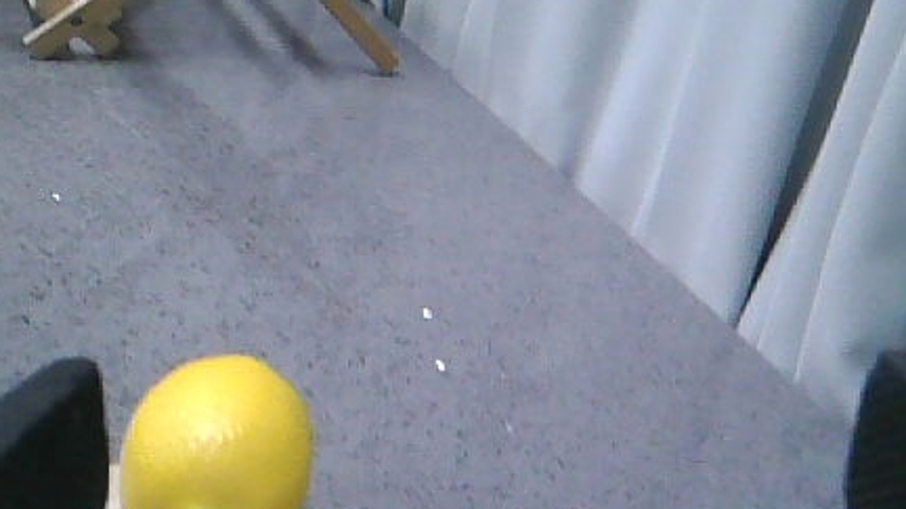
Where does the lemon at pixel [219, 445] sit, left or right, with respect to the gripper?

I'm going with left.

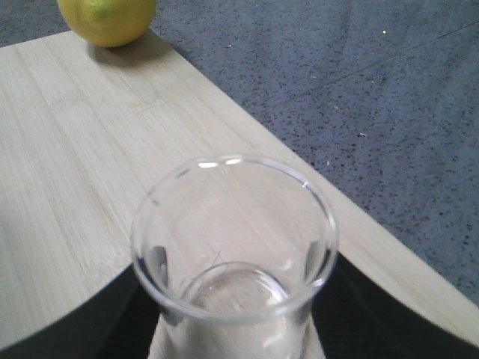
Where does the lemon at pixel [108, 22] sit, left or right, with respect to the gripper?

I'm going with left.

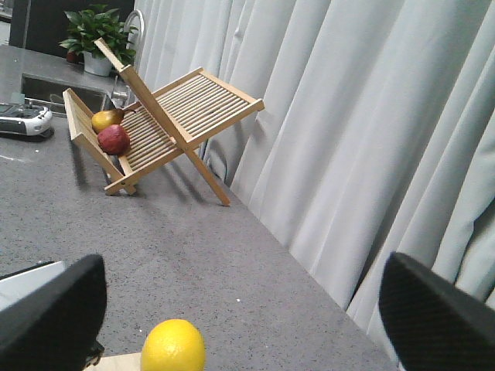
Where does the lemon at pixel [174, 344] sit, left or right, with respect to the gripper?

I'm going with left.

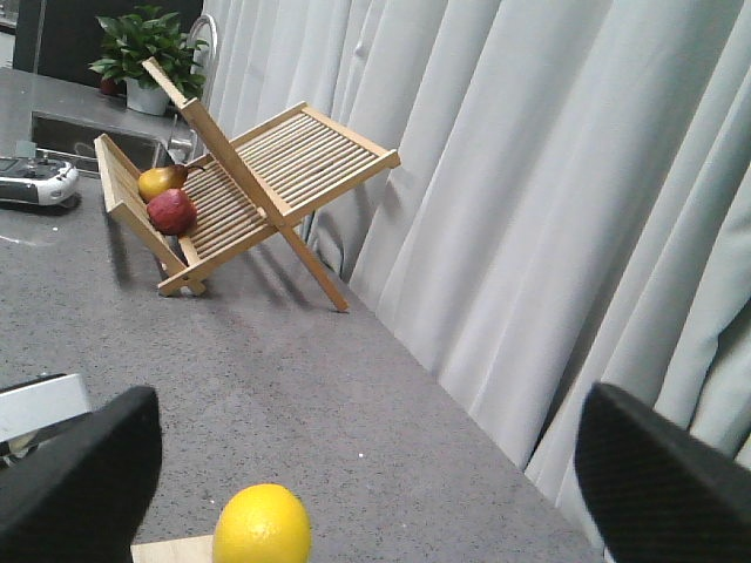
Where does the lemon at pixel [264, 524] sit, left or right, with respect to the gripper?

I'm going with left.

